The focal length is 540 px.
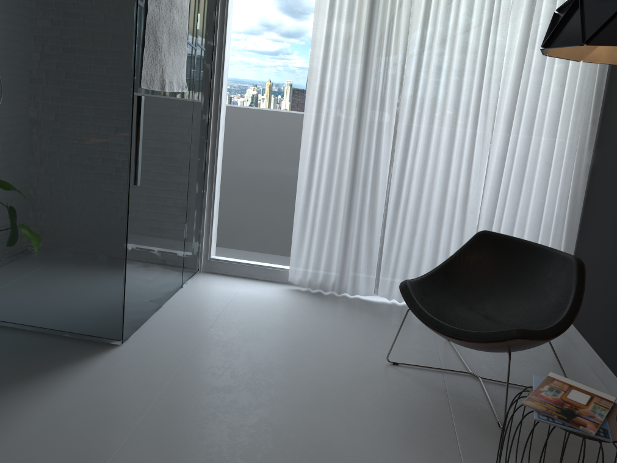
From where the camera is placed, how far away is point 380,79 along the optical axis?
344 centimetres

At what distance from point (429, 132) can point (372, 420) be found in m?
1.83

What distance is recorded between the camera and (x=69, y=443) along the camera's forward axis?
2.09 m

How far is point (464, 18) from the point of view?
3259mm

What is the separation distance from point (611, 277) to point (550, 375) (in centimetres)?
126

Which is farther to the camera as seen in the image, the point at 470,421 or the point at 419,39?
the point at 419,39

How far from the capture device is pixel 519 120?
11.0ft

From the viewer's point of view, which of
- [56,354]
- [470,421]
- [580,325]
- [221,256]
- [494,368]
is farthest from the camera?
[221,256]

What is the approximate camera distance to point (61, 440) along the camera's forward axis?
210 centimetres

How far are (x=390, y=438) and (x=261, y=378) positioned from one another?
2.24ft

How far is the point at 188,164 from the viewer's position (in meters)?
3.42

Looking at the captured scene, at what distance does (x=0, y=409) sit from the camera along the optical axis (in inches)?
88.1

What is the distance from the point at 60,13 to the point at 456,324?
2453 mm

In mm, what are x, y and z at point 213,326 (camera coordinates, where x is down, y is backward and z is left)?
(539, -3144, 541)

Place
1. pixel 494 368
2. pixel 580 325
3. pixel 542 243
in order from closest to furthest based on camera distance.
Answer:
pixel 494 368 → pixel 580 325 → pixel 542 243

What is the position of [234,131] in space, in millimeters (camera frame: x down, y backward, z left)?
(-703, -3756, 521)

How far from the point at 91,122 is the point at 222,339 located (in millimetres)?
1326

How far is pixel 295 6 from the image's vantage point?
3.49 metres

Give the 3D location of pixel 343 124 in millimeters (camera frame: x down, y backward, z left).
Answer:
(-708, -3541, -232)

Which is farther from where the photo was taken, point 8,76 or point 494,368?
point 494,368

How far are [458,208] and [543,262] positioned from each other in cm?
80

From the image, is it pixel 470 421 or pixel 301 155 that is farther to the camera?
pixel 301 155

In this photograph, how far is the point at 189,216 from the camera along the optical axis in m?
3.58
